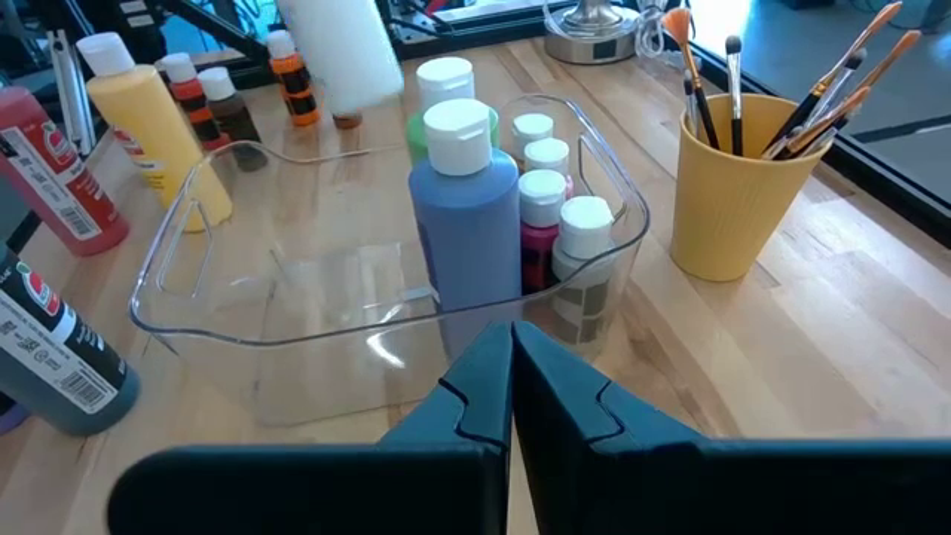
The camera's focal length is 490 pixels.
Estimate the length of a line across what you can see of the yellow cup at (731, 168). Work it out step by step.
Physical size ≈ 12.1 cm
Opposite edges: (673, 259), (777, 98)
Size in pixels = √((777 - 673)² + (259 - 98)²) = 192 px
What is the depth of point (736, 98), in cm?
30.4
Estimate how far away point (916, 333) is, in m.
0.293
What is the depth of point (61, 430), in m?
0.292
